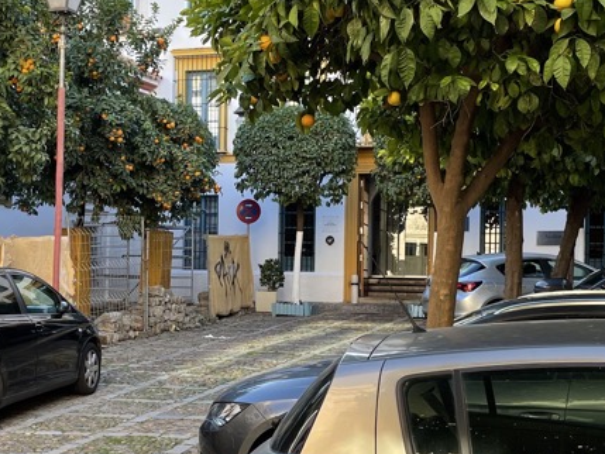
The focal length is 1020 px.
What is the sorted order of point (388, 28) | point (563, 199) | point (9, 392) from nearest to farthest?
1. point (388, 28)
2. point (9, 392)
3. point (563, 199)

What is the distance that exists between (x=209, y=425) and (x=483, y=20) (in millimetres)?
3135

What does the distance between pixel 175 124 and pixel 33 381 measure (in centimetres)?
1061

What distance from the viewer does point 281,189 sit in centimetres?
2620

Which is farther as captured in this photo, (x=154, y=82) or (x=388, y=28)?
(x=154, y=82)

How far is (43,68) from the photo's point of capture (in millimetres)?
15144

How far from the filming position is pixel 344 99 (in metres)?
8.47

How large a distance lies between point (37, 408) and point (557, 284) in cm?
868

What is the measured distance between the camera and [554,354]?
11.4 feet

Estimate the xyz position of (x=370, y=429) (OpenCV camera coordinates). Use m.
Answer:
(0.23, 0.70, 3.55)

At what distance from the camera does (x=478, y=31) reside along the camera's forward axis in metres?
6.70

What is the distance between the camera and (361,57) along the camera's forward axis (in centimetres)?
670

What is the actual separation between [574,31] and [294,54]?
1.95 m

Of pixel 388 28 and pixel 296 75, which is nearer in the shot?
pixel 388 28

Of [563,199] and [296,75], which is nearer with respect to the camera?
[296,75]

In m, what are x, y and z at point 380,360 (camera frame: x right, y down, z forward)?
(0.27, 0.48, 3.71)

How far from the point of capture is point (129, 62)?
66.7ft

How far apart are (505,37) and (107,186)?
42.3 ft

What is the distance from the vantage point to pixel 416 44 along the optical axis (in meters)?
6.73

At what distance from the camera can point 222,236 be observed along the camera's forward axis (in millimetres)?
25444

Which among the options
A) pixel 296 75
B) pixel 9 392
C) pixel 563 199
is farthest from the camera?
pixel 563 199

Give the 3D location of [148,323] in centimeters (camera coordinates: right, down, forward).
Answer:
(-306, 192, 2009)

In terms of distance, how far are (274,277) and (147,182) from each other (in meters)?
8.12
